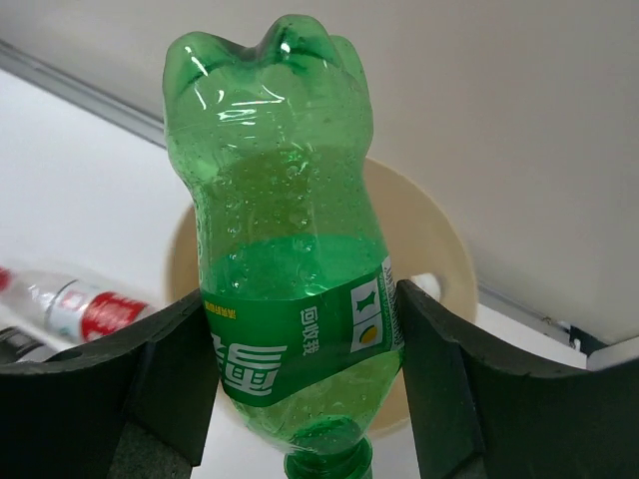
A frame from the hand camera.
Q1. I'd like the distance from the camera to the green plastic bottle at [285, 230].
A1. The green plastic bottle at [285, 230] sits about 0.105 metres away.

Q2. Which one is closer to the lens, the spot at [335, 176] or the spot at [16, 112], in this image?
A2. Pretty sure it's the spot at [335, 176].

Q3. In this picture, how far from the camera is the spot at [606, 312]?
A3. It's roughly 0.535 metres from the lens.

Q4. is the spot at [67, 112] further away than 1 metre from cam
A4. no

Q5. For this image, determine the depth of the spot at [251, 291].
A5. That's 0.101 metres.

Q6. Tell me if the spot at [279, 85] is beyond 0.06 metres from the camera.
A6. yes

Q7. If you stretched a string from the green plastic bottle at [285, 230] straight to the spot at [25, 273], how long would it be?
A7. Straight line: 0.468 metres.

